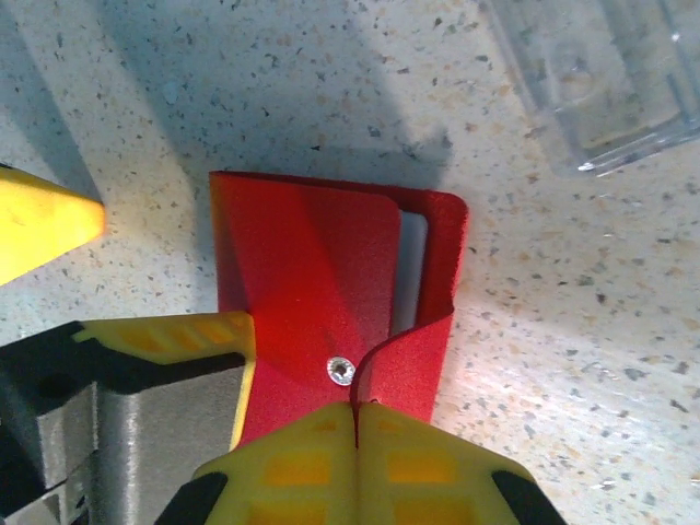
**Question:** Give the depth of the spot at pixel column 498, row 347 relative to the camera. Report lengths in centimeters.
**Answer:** 12.1 centimeters or so.

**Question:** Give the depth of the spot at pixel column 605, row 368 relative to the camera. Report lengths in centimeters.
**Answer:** 11.0 centimeters or so.

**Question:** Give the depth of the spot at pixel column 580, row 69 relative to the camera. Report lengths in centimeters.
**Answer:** 9.7 centimeters or so.

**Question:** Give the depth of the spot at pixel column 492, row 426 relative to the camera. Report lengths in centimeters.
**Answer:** 12.8 centimeters or so.

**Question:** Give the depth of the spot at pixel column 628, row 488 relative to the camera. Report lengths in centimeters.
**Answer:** 11.4 centimeters or so.

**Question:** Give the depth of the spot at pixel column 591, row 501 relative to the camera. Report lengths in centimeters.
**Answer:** 12.0 centimeters or so.

